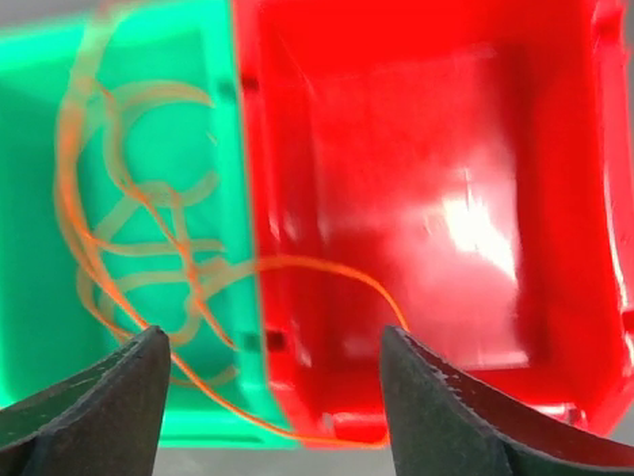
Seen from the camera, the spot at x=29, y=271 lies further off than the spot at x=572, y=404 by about 31 mm.
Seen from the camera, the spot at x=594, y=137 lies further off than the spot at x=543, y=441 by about 101 mm.
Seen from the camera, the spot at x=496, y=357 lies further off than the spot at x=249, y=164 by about 57 mm.
